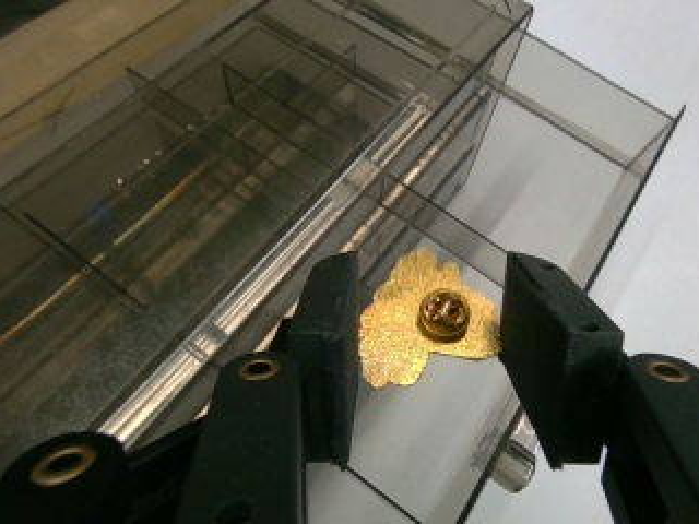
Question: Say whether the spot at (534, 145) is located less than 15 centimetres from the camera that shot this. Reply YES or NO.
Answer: NO.

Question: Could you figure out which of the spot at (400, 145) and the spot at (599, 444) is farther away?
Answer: The spot at (400, 145).

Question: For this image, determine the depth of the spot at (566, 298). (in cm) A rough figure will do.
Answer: 8 centimetres.

